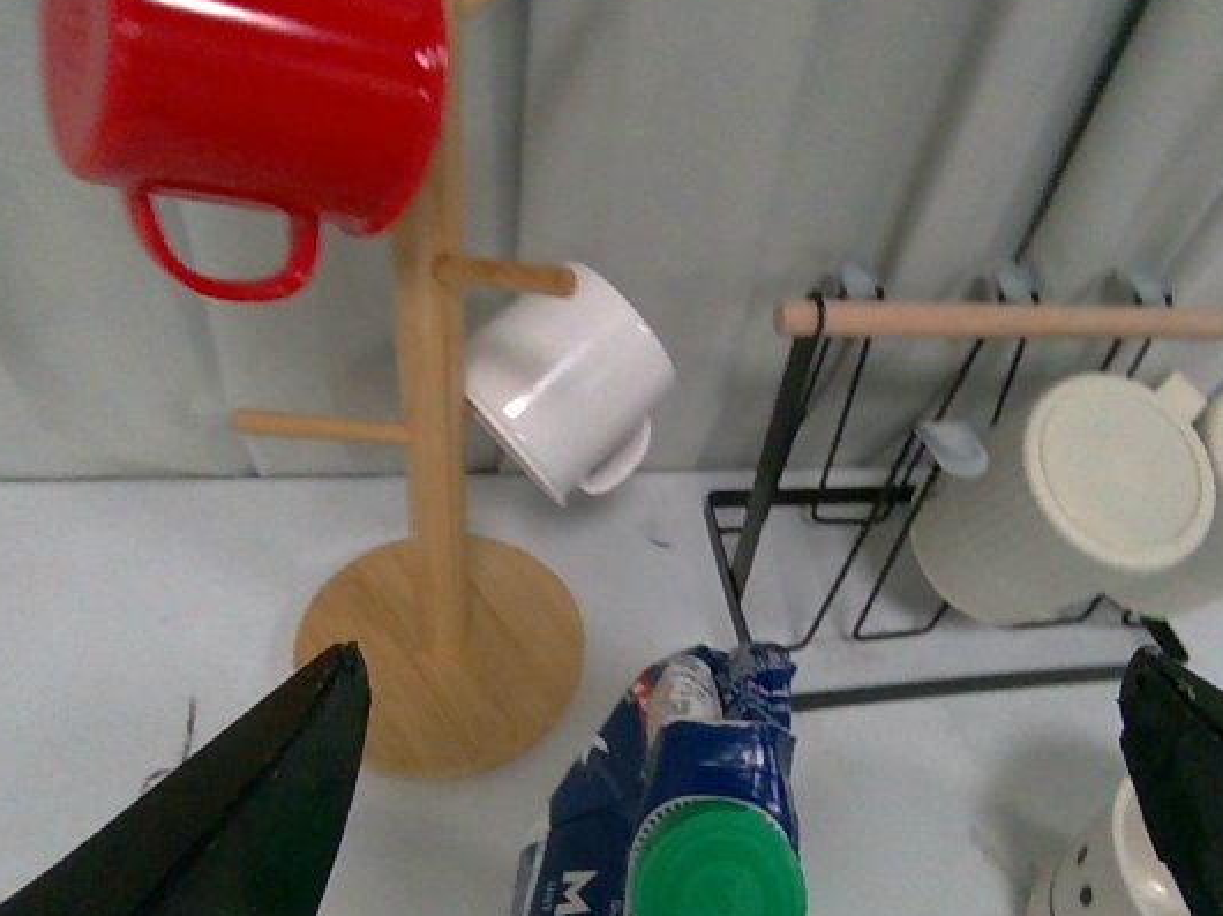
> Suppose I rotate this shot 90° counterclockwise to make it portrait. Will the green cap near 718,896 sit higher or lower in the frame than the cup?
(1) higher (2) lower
(1) higher
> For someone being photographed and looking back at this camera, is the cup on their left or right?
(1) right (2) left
(1) right
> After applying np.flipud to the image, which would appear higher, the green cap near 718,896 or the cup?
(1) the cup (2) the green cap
(2) the green cap
